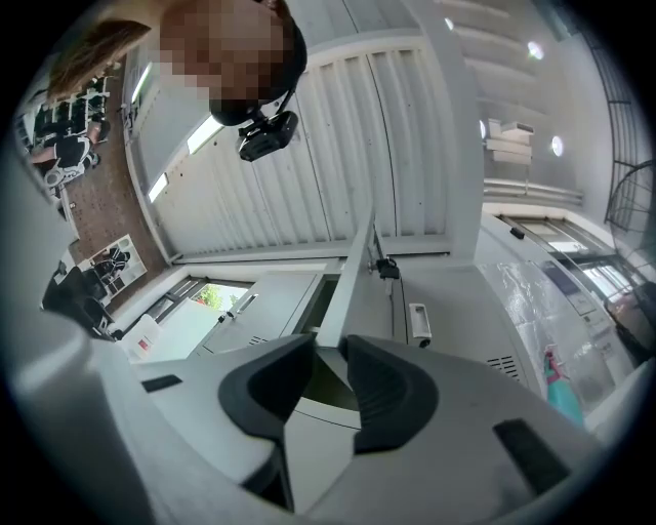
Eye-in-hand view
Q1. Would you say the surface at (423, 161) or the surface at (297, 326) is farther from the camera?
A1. The surface at (423, 161).

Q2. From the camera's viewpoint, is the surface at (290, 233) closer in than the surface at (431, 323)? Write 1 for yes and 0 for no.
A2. 0

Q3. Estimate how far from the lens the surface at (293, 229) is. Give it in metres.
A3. 1.86 meters.

